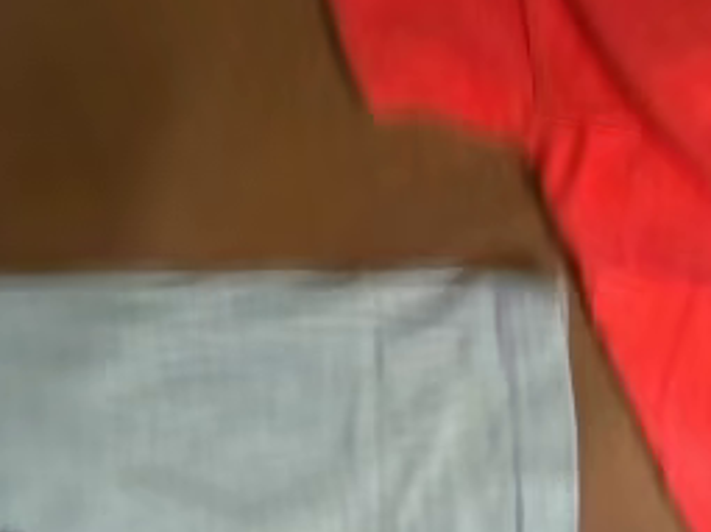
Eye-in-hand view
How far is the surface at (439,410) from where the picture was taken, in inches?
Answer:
12.5 inches.
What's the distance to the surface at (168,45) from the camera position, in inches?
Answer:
13.4 inches.
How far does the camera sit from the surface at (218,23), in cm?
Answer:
33.7 centimetres.
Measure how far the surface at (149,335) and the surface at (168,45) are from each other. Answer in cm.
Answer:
10.6 centimetres.
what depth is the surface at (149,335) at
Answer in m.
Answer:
0.337 metres.
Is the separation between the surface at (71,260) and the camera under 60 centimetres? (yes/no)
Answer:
Yes.
